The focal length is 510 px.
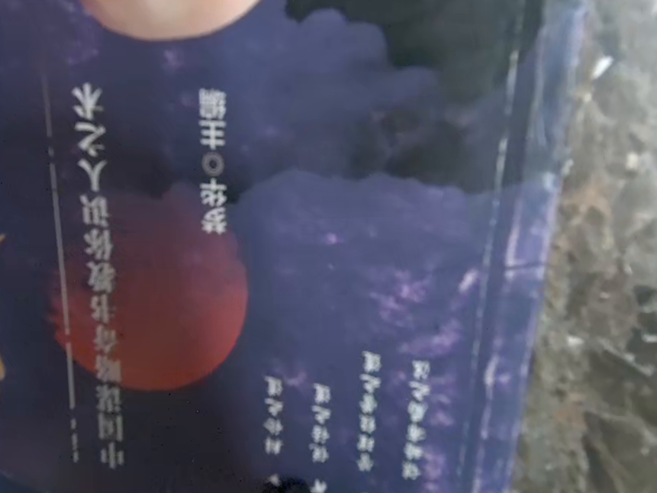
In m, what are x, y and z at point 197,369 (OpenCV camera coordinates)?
(-0.024, 0.020, 0.090)

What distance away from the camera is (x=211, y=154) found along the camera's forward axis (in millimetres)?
79

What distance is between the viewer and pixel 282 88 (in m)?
0.07

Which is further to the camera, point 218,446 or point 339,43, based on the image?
point 218,446

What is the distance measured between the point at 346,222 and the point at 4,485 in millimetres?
86

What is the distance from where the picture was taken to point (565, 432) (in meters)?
0.10

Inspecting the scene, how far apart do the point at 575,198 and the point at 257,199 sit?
0.05 meters

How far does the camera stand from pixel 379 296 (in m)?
0.08

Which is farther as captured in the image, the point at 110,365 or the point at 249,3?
the point at 110,365

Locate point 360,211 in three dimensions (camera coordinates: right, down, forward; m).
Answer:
(0.004, -0.005, 0.078)

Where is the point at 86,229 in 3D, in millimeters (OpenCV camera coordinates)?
(-42, -3, 85)

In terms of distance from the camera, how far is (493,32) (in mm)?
70

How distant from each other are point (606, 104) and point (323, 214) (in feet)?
0.15

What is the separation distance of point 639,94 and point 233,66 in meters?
0.06

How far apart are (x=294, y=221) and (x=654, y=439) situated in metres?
0.07

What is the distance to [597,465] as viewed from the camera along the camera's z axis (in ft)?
0.33

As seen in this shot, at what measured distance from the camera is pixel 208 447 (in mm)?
94

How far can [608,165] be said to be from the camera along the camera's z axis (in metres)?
0.09

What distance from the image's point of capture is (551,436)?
10.0cm

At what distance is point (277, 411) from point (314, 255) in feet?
0.09
